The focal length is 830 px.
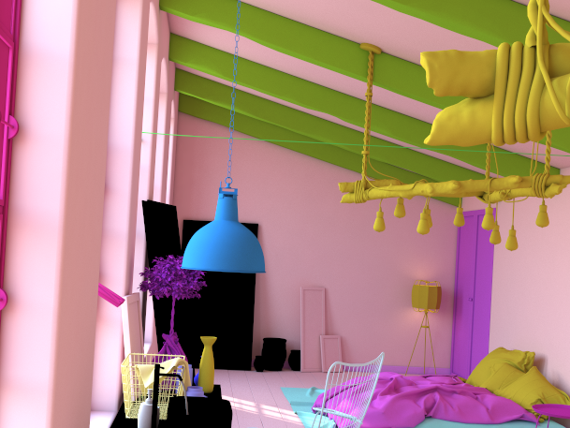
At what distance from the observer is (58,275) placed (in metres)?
2.93

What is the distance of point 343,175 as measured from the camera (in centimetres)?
1297

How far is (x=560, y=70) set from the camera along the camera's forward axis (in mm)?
1596

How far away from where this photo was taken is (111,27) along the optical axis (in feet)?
12.9

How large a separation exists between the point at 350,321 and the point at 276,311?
117 cm

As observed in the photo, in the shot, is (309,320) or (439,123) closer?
(439,123)

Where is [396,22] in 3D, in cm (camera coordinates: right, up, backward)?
(86, 147, -642)

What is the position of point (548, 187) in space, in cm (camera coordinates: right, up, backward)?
(197, 20, -624)

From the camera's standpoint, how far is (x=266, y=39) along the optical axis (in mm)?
7168

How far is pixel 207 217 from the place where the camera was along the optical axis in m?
12.7

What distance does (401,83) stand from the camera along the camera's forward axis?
7.27 m

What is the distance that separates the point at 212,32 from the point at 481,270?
221 inches

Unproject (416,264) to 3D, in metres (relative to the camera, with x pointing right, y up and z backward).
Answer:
(2.07, -0.80, -13.04)

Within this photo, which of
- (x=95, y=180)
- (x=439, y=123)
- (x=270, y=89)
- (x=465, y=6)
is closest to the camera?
(x=439, y=123)

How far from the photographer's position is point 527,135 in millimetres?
1582

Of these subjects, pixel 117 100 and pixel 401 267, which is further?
pixel 401 267

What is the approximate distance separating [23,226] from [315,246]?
10070 mm

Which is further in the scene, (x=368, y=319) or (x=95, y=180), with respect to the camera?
(x=368, y=319)

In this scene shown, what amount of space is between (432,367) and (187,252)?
28.8ft

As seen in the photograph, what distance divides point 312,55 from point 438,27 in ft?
4.39

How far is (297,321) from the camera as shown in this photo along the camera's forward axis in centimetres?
1282

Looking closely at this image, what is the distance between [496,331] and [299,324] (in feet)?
10.2

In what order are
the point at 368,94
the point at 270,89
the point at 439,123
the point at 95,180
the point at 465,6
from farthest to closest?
the point at 270,89, the point at 368,94, the point at 465,6, the point at 95,180, the point at 439,123
